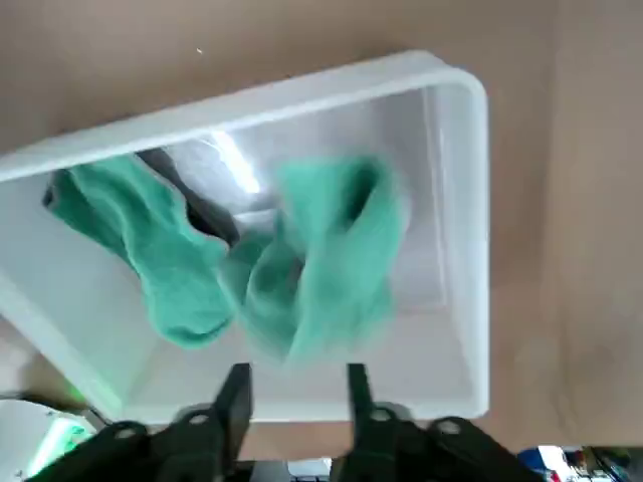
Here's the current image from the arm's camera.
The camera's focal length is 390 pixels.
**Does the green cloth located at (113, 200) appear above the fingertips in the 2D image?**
yes

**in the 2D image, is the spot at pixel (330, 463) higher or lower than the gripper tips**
lower

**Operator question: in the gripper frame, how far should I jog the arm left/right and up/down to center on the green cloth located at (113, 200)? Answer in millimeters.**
146 left, then 70 up

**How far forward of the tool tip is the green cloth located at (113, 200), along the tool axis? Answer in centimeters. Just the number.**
13.7

